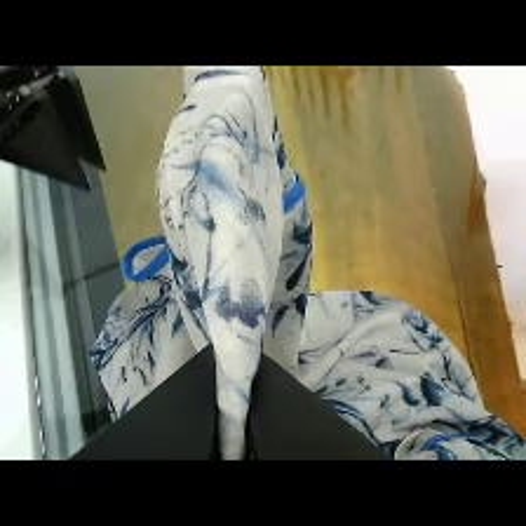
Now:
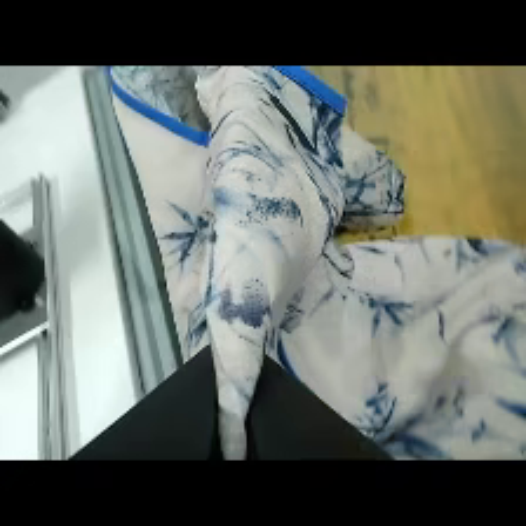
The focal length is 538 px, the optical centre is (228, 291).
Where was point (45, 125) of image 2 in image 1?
out of view
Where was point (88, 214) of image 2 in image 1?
out of view
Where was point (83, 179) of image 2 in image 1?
out of view
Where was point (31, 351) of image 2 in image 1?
out of view
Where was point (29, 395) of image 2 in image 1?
out of view
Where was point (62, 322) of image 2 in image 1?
out of view
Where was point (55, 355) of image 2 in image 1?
out of view
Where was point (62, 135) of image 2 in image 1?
out of view
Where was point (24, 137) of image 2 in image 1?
out of view
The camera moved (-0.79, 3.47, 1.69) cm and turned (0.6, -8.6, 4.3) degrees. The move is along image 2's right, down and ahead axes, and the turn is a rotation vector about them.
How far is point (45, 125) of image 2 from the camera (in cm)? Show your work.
Match in image 1: out of view, so can't triangulate
Estimated depth ~ 94.3 cm
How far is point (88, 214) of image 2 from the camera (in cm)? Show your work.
Match in image 1: out of view, so can't triangulate
Estimated depth ~ 72.1 cm
